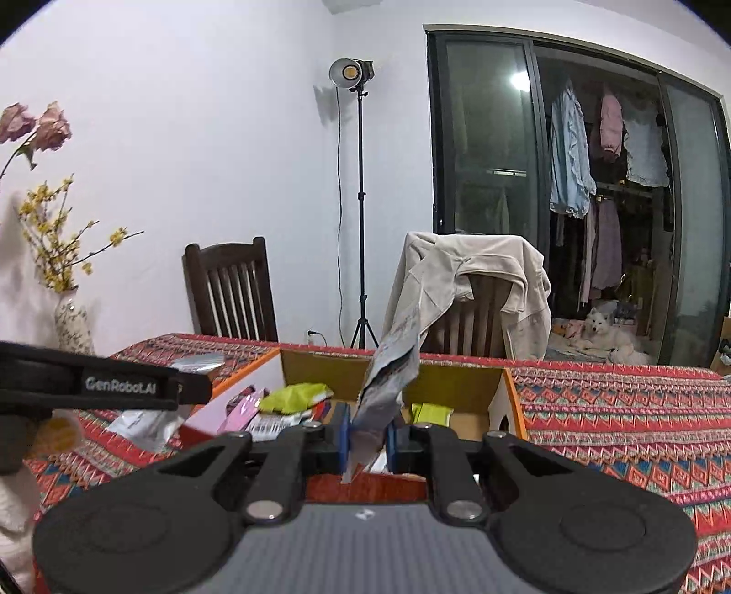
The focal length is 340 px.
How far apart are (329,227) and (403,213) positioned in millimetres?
412

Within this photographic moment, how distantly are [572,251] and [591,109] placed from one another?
1337 millimetres

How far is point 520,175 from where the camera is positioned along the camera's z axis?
171.3 centimetres

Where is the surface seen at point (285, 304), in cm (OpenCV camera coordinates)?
(-34.4, -11.0, 141.7)

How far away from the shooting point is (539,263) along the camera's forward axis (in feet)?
3.33

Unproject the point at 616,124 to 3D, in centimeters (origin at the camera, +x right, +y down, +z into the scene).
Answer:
(185.7, -152.7, 164.9)

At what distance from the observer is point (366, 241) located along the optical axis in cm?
179.9

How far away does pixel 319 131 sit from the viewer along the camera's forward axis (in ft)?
5.13

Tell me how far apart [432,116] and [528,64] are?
75.5 centimetres

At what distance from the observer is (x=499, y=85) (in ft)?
5.10

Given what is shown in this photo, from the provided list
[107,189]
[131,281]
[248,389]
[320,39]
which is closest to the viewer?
[248,389]

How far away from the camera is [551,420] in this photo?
39.9 centimetres

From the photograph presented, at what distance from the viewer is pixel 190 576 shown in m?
0.03

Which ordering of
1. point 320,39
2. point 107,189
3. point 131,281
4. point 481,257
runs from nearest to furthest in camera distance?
1. point 107,189
2. point 131,281
3. point 481,257
4. point 320,39

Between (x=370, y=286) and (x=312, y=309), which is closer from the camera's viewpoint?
(x=312, y=309)

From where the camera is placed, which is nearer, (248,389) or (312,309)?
(248,389)

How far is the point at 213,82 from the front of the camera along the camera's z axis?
0.80 metres

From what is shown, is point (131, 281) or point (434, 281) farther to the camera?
point (434, 281)

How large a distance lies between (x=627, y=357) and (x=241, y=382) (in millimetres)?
2816

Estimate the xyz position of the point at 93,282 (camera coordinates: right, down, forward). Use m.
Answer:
(-0.603, -0.106, 0.566)

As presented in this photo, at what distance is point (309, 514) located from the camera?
54mm

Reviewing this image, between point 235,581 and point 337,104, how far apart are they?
2.04 meters

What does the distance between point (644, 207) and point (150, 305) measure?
13.706ft
